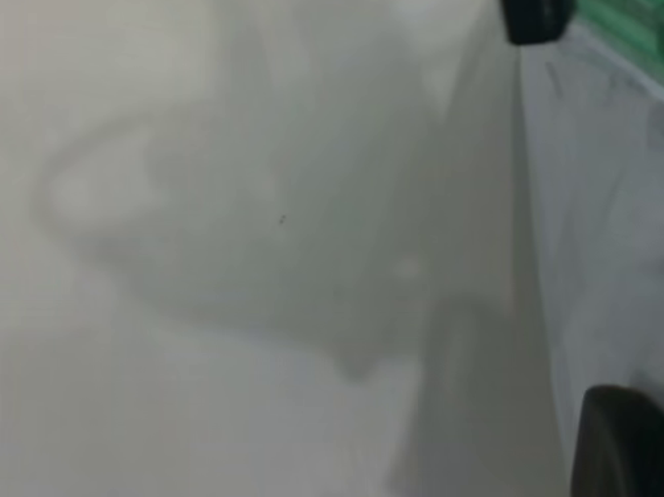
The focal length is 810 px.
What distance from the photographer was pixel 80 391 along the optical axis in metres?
0.262

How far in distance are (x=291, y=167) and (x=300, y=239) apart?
0.099 feet

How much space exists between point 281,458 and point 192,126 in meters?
0.129

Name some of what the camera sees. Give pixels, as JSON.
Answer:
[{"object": "bag", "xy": [636, 238]}]

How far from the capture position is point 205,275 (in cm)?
28.0

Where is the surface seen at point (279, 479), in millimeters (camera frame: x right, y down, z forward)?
(-16, 71, 249)

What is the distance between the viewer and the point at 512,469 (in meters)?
0.248

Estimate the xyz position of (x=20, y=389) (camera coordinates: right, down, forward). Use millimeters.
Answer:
(-100, 45, 262)

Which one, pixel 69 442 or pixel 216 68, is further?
pixel 216 68

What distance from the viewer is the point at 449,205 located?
0.954ft

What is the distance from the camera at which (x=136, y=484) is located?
0.817 feet

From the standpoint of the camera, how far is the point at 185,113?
1.011 ft

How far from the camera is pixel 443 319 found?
272 mm

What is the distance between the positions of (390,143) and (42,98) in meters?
0.132

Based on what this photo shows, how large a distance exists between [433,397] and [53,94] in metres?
0.182

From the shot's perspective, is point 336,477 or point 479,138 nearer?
point 336,477

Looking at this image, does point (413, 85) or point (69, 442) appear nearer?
point (69, 442)

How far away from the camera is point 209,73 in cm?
31.6
